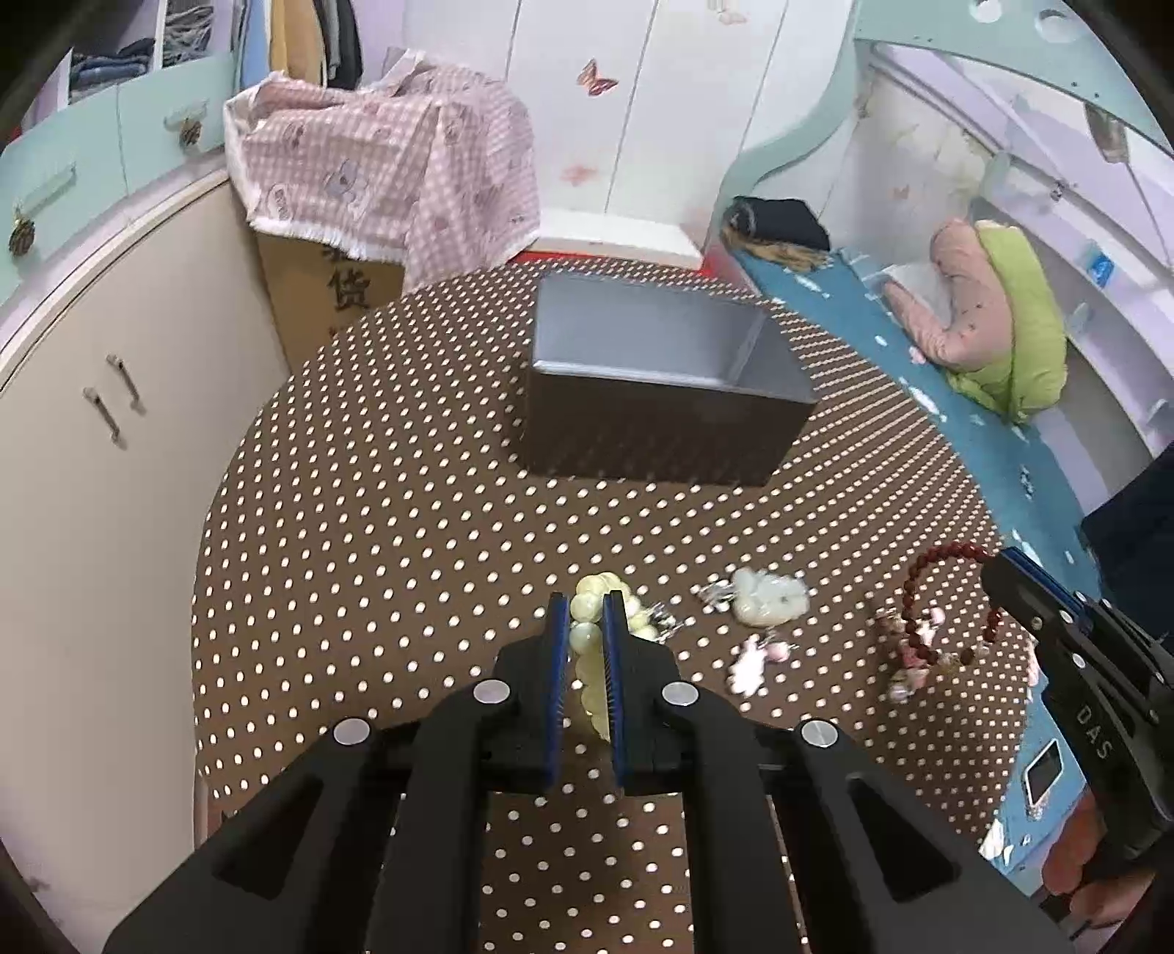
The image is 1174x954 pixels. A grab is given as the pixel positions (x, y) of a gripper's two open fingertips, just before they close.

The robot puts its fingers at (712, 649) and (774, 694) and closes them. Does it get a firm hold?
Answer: Yes

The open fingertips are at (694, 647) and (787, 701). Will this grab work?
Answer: Yes

